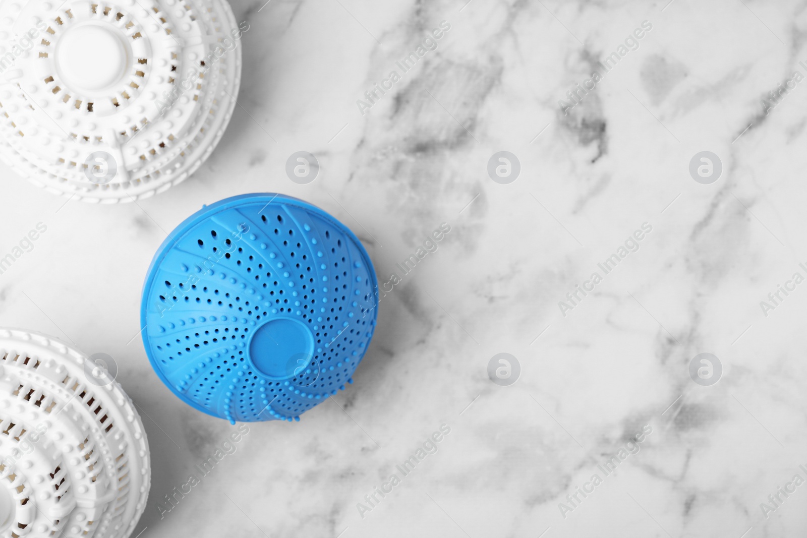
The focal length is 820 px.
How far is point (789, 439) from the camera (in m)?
0.42
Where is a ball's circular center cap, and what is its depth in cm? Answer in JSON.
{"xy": [91, 57], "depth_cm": 33.3}
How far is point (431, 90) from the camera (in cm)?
40.1
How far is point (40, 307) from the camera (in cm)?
39.7
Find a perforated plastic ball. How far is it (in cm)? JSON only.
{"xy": [259, 308], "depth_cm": 32.6}
